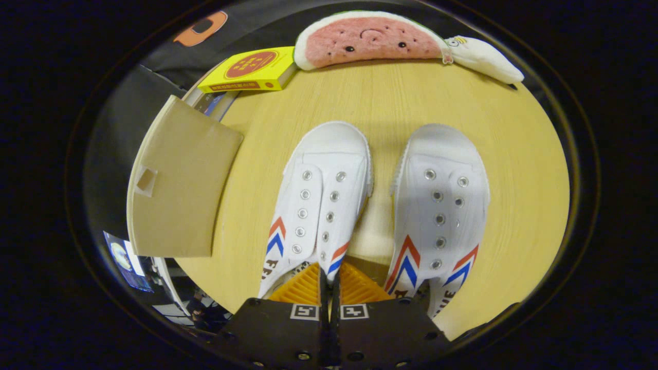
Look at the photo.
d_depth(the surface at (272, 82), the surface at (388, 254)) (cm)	9
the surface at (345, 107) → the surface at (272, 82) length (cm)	17
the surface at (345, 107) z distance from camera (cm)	20
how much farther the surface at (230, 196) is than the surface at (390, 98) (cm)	4
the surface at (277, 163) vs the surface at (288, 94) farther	surface at (288, 94)
